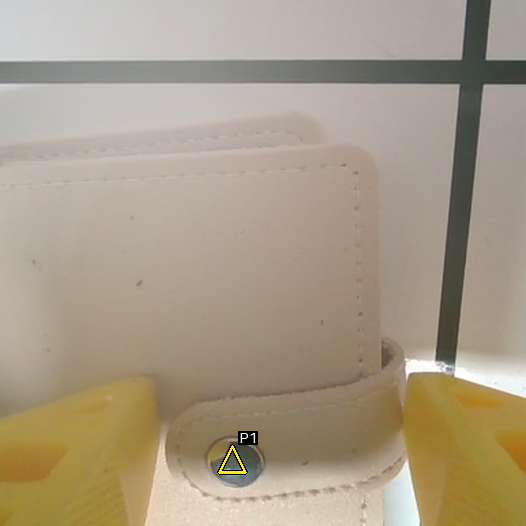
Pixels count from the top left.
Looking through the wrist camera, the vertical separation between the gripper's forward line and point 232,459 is 3 mm down.
